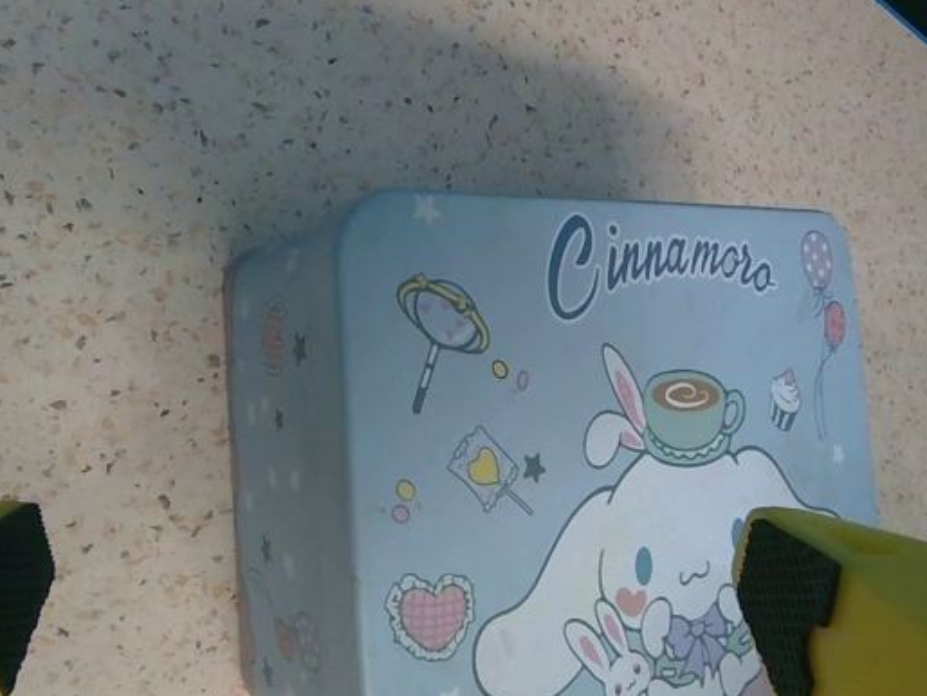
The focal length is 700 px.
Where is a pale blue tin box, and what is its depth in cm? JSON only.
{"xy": [518, 412], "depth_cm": 14.3}
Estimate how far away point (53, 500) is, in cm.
16.6
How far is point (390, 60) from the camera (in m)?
0.226
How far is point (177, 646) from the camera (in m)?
0.177
